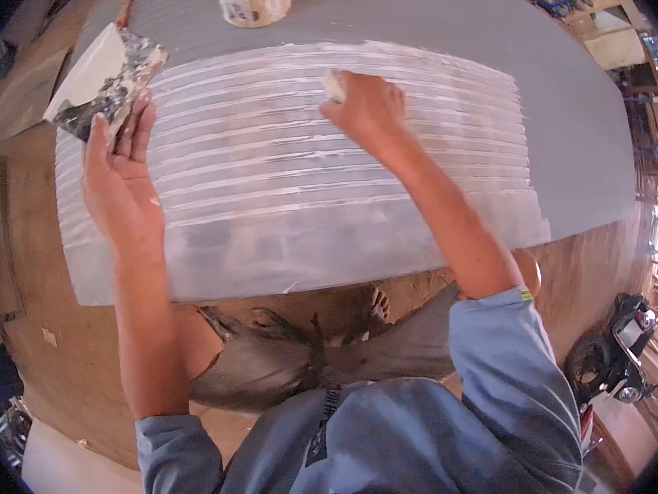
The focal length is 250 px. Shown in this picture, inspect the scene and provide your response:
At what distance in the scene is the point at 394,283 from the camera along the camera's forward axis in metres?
0.746

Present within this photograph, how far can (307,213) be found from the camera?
0.343 m

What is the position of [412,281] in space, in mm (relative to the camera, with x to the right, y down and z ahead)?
(260, 108, 754)

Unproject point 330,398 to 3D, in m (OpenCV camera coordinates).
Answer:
(0.002, 0.222, 0.322)

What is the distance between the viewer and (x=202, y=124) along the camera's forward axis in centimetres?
28.8

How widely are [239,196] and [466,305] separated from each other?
0.322 m

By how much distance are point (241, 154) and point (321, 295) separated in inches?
18.37

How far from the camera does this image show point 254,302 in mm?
673

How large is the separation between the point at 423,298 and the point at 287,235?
1.912ft

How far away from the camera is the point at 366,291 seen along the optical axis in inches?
27.38

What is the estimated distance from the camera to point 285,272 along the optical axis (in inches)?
14.19

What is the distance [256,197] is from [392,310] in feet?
1.932

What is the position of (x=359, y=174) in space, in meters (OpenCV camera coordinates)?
(0.043, -0.100, 0.340)

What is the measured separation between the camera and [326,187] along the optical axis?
338 mm

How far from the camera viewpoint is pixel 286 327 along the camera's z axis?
0.689m

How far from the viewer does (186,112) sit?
279mm
